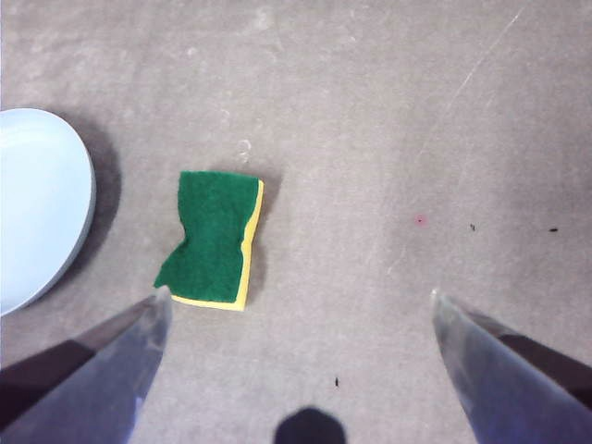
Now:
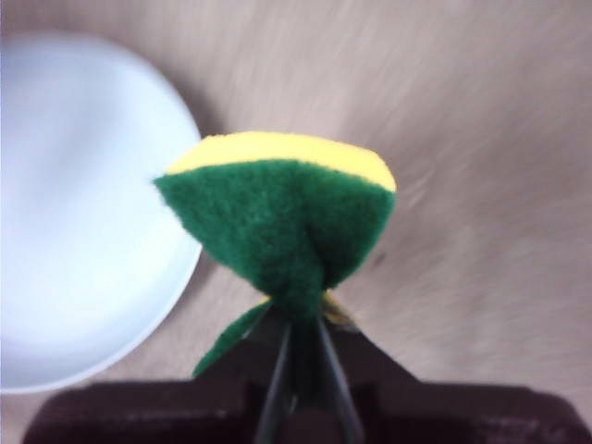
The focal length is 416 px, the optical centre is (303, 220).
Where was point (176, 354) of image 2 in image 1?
[105, 297]
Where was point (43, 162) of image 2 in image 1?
[16, 199]
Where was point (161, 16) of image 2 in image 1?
[80, 97]
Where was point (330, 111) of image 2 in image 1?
[185, 125]
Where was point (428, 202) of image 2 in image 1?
[251, 164]
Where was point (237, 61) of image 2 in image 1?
[127, 110]
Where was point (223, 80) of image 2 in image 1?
[119, 123]
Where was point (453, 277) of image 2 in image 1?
[272, 206]
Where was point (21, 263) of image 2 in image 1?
[8, 262]
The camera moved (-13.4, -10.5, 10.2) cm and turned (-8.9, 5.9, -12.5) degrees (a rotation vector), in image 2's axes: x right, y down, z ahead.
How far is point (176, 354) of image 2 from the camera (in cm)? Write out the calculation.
Match in image 1: (105, 297)
Lens distortion: small
With the camera's turn undone = (105, 297) rotated by (8.9, -5.9, 12.5) degrees = (46, 183)
Shift in y = 183 - 354 = -171 px
Pixels from centre = 183 - 220 = -37 px
Depth = (focal length * move down - pixels from centre * move ahead) / shift = (416 * (-10.5) - (-37) * 10.2) / (-171) = (-4368 - (-377.4)) / (-171) = -3990.6 / (-171) = 23.3 cm
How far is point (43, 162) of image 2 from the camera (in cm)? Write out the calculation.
Match in image 1: (16, 199)
Lens distortion: small
With the camera's turn undone = (16, 199) rotated by (8.9, -5.9, 12.5) degrees = (-43, 54)
Shift in y = 54 - 162 = -108 px
Pixels from centre = 54 - 220 = -166 px
Depth = (focal length * move down - pixels from centre * move ahead) / shift = (416 * (-10.5) - (-166) * 10.2) / (-108) = (-4368 - (-1693.2)) / (-108) = -2674.8 / (-108) = 24.8 cm
